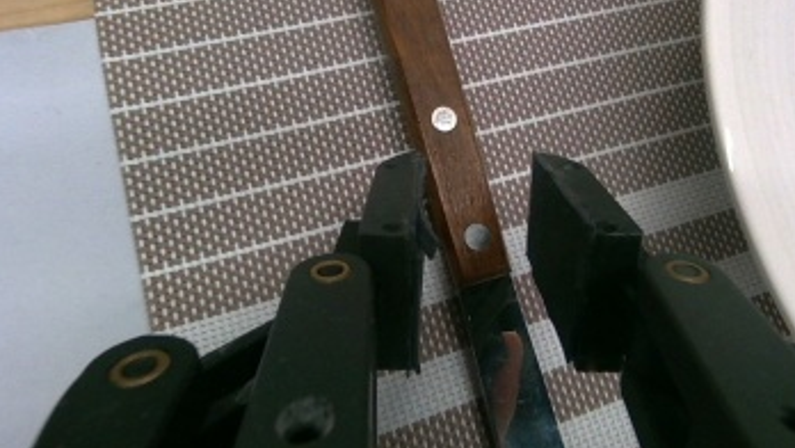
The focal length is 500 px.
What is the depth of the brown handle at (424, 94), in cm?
11.9
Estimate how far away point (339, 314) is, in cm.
6.2
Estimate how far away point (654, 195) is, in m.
0.126
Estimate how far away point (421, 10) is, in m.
0.118
